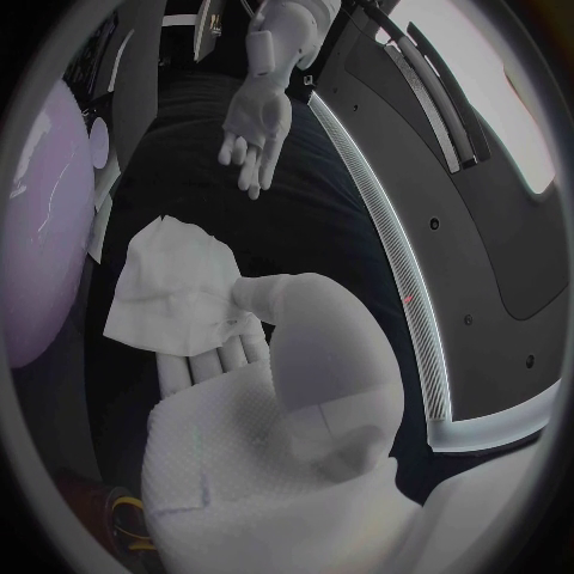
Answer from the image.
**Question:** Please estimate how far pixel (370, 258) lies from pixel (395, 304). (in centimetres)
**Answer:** approximately 30.9 centimetres

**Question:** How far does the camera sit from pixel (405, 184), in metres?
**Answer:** approximately 1.070 metres

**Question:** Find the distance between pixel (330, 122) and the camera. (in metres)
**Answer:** approximately 1.607 metres

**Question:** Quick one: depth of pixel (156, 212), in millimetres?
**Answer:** approximately 552 millimetres

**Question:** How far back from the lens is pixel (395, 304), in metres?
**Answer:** approximately 0.943 metres

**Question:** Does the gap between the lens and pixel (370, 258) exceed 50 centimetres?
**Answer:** yes

